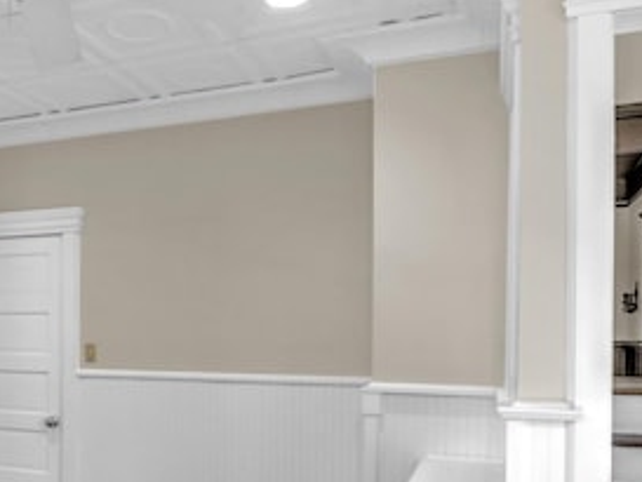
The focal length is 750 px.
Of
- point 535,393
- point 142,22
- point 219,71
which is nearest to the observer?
point 535,393

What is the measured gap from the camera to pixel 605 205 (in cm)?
239

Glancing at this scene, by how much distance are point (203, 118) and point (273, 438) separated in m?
1.79

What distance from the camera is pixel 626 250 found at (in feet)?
28.6

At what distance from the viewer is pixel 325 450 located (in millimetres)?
3822

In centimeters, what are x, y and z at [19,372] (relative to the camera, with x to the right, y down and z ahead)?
(-185, 80, 434)

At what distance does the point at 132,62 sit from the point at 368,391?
1.90 meters

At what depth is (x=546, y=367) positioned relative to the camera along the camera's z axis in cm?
238

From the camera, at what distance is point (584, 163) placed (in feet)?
7.86

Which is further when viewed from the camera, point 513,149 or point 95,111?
point 95,111

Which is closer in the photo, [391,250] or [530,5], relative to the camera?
[530,5]

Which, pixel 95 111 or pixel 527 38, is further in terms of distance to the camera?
pixel 95 111

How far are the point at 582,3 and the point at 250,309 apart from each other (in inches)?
86.3

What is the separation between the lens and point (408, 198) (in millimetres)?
3513

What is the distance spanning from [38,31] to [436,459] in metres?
2.32

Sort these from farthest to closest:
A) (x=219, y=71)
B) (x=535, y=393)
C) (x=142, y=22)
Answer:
(x=219, y=71)
(x=142, y=22)
(x=535, y=393)

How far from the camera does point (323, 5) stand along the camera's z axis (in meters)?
3.16

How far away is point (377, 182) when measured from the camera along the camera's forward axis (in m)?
3.56

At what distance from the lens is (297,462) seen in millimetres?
3849

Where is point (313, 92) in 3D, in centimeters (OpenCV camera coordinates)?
(-6, -74, 403)

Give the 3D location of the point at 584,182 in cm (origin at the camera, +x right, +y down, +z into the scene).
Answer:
(72, -15, 239)

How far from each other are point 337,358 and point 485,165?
117 cm

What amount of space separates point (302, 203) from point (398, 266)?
0.78 meters
